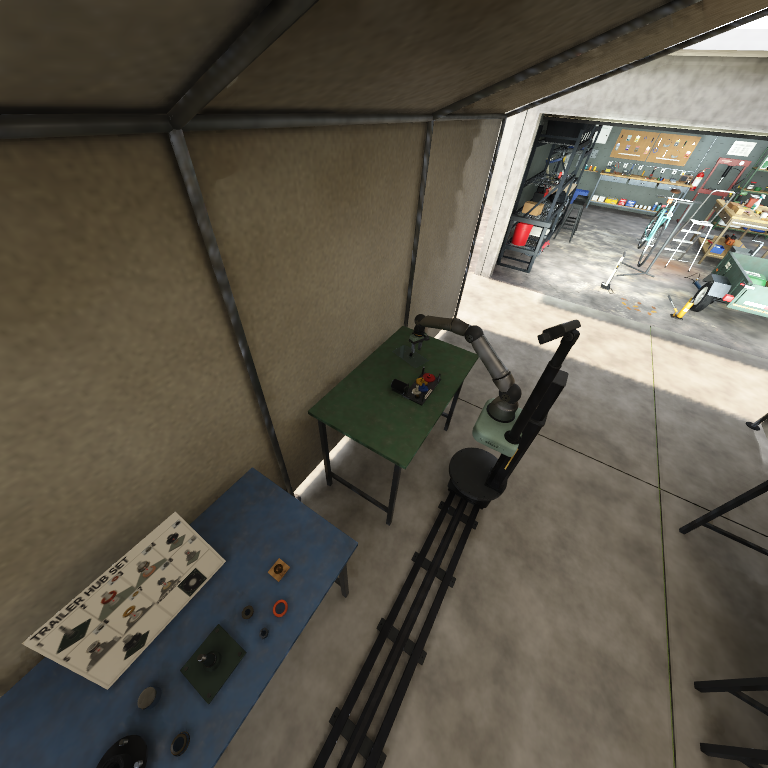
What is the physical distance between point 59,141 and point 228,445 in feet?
3.73

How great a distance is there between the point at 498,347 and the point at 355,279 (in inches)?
99.69

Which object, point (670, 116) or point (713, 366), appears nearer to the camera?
point (670, 116)

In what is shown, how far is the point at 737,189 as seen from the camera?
26.102 ft

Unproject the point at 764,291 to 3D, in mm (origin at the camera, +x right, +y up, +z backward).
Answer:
(4815, 1170, -3859)

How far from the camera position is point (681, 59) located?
3016mm

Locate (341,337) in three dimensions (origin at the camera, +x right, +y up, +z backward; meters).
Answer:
(-0.267, 0.292, -1.913)

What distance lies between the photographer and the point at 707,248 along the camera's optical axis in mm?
6392

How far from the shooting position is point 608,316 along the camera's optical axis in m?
4.49

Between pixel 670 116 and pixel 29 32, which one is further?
pixel 670 116

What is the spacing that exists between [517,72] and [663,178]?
34.537 feet

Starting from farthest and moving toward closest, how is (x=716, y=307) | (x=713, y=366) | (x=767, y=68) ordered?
(x=716, y=307), (x=713, y=366), (x=767, y=68)

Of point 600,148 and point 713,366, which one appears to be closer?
point 713,366

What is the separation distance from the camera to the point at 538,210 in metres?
5.17

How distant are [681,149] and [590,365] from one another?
9.26 meters

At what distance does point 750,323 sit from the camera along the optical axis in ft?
15.03

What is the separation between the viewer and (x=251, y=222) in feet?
3.57

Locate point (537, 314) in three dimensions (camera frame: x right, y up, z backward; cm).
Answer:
(221.9, 100.5, -440.8)

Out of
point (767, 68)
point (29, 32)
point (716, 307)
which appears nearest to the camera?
point (29, 32)

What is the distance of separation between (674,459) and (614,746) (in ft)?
7.18

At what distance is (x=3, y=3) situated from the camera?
0.37m

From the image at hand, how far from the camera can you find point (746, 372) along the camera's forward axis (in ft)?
12.07

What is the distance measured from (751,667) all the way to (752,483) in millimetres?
1545
